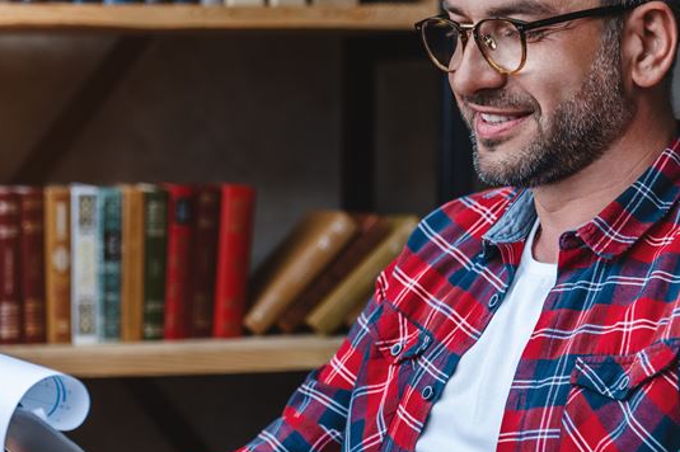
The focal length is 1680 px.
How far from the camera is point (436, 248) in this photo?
1.70 m

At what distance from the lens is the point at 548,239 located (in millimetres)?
1593

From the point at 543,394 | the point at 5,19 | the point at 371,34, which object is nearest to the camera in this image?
the point at 543,394

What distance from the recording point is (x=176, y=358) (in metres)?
2.43

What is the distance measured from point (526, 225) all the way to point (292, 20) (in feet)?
3.05

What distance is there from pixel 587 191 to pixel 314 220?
1130mm

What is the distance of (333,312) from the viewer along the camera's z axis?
2572mm

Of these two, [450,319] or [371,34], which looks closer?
[450,319]

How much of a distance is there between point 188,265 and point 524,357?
3.69 ft

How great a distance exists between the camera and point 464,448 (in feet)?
4.90

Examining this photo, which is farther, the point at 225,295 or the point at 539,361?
the point at 225,295

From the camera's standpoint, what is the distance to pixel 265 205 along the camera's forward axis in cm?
291

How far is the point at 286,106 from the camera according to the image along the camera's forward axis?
2.91m

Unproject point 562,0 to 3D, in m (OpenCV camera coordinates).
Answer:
(0.19, -0.20, 1.51)

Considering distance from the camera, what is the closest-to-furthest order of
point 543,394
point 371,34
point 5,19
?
point 543,394
point 5,19
point 371,34

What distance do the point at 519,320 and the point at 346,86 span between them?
55.0 inches

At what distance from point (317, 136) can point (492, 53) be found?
1401mm

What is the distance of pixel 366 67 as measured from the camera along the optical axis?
2877mm

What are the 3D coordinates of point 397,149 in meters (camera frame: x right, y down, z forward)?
(0.10, -0.13, 2.95)

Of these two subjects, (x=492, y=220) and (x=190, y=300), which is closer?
(x=492, y=220)

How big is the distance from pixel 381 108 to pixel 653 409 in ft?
5.37

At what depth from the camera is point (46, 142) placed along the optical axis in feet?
9.02

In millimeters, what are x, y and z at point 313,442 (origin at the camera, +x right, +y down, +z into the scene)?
(-26, 215, 1666)
